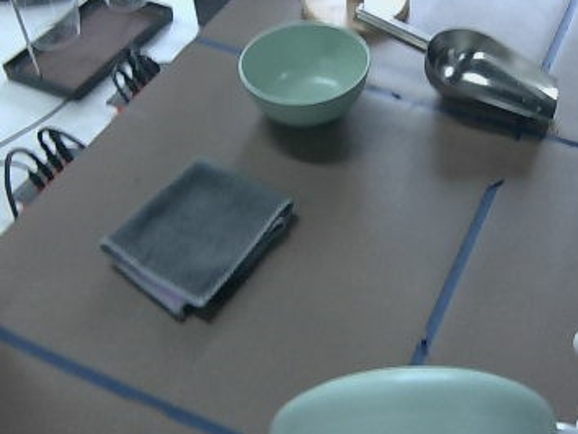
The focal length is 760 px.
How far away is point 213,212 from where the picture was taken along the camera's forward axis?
2.321ft

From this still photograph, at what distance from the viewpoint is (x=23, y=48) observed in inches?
43.46

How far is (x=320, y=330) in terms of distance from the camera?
0.627m

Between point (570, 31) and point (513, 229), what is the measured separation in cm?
32.9

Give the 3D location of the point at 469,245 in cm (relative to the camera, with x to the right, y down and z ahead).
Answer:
(16.1, 2.6, 67.0)

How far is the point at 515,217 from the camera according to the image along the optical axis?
68.6 cm

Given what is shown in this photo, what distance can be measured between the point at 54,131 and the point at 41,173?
51 millimetres

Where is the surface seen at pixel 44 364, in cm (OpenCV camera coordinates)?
(-19.2, 11.7, 63.5)

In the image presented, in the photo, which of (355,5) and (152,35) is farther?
(152,35)

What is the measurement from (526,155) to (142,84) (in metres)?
0.495

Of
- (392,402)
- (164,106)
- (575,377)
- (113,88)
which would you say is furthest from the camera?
(113,88)

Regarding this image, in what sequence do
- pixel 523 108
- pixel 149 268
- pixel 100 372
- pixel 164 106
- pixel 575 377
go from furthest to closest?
pixel 164 106 → pixel 523 108 → pixel 149 268 → pixel 100 372 → pixel 575 377

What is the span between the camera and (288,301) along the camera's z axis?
25.59 inches

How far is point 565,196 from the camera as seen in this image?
0.697 metres

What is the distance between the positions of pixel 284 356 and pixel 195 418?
82mm

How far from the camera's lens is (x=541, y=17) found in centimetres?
89.3

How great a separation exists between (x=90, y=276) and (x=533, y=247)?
1.281 feet

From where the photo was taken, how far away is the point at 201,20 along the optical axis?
1.092 metres

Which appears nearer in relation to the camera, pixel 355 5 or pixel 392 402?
pixel 392 402

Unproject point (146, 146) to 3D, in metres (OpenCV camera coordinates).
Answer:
(-0.146, -0.074, 0.800)

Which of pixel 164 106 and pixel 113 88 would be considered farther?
pixel 113 88

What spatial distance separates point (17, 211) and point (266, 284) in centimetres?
34.1

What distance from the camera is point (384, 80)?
836mm
